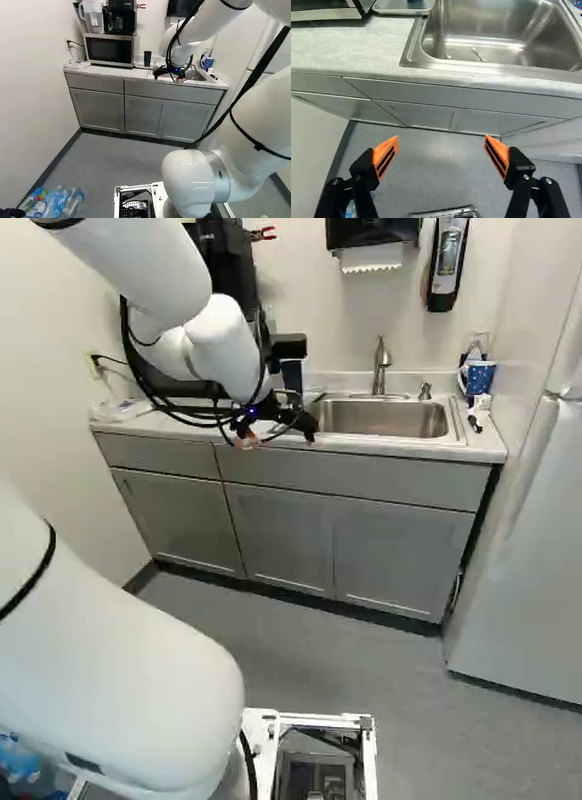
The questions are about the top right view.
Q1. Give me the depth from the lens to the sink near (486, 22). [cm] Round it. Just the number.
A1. 54

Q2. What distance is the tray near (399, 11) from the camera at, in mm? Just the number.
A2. 398

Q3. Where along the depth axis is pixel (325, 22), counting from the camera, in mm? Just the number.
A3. 416

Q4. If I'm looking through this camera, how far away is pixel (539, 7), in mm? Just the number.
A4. 447

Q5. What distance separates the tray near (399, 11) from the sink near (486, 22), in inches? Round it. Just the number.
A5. 16

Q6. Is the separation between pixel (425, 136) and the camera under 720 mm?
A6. Nope.

